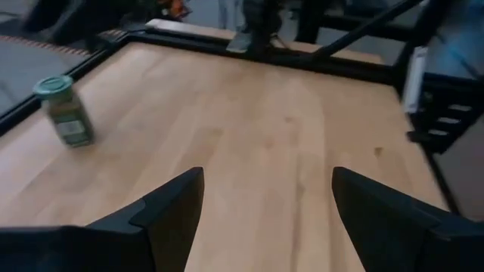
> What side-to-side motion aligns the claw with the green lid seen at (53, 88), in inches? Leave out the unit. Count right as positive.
-10.8
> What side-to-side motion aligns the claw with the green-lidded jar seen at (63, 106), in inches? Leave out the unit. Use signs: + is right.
-10.7
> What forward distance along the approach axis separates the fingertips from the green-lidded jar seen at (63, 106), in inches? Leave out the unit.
9.7
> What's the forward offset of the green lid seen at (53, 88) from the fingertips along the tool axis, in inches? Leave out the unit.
9.5
